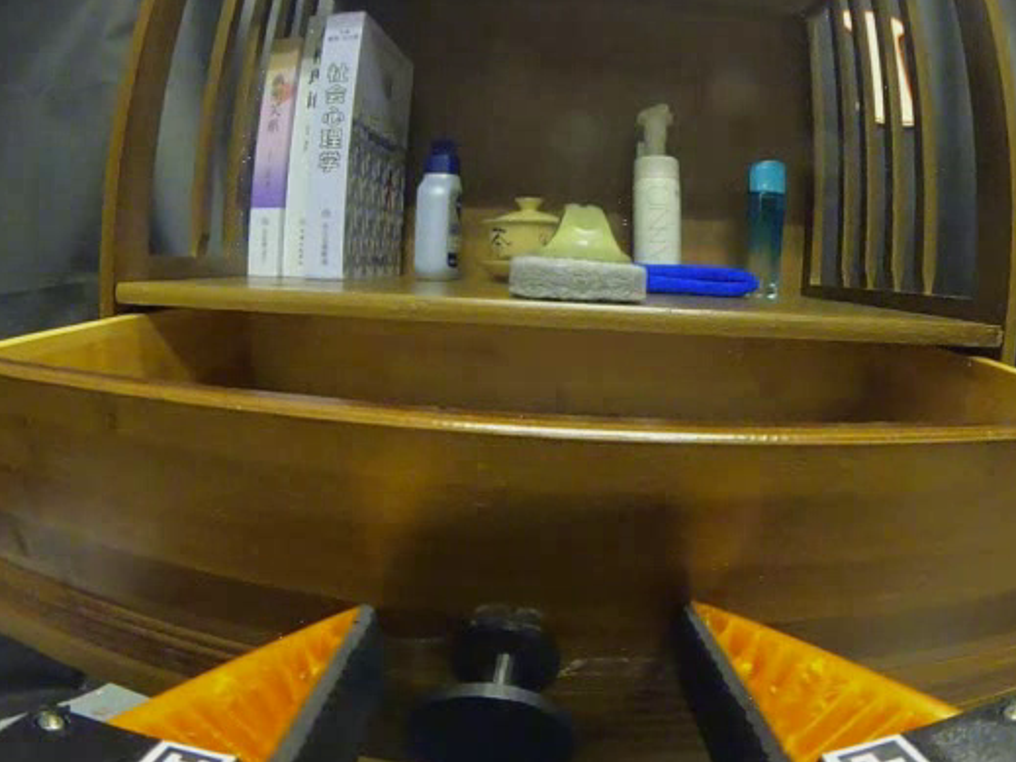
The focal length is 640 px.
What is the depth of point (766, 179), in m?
0.537
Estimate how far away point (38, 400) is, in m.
0.144
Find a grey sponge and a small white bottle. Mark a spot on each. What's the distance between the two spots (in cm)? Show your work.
Grey sponge: at (549, 277), depth ≈ 32.7 cm
Small white bottle: at (443, 194), depth ≈ 52.3 cm
Offset in the image plane ≈ 13.3 cm
Depth offset = 52.3 - 32.7 = 19.6 cm
Total distance = √(offset in the image plane² + depth offset²) = √(13.3² + 19.6²) = 23.7 cm
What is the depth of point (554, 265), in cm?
32.7
